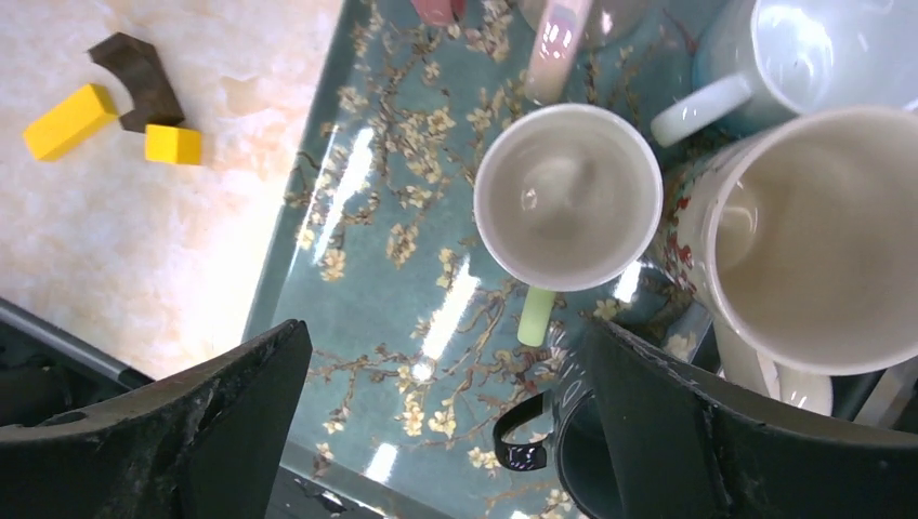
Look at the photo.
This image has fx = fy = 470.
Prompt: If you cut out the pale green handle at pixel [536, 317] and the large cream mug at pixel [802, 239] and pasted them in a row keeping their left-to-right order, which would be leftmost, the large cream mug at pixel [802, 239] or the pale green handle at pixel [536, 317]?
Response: the pale green handle

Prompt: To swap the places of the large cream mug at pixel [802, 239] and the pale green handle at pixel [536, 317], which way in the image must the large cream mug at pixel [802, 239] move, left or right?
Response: left

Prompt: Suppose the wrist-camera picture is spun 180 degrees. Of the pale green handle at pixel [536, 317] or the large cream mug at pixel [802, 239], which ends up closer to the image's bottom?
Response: the large cream mug

